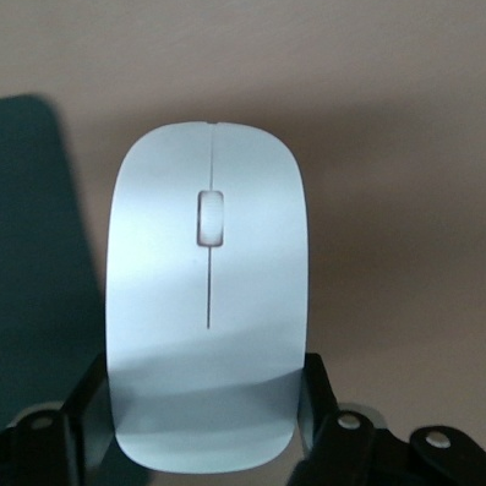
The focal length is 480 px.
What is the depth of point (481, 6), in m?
0.184
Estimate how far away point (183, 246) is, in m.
0.130
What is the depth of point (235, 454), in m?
0.138
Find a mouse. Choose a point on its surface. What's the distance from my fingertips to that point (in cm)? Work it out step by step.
Where the fingertips would meet: at (207, 376), depth ~ 16.4 cm
Mouse: at (207, 250), depth ~ 13.0 cm
Ahead = object depth - fingertip depth = 13.0 - 16.4 = -3.4 cm
Right of the fingertips ~ 0.2 cm
Down from the fingertips ~ -4.8 cm
Distance = sqrt(ahead**2 + right**2 + down**2) = sqrt((-3.4)**2 + 0.2**2 + (-4.8)**2) = 5.9 cm
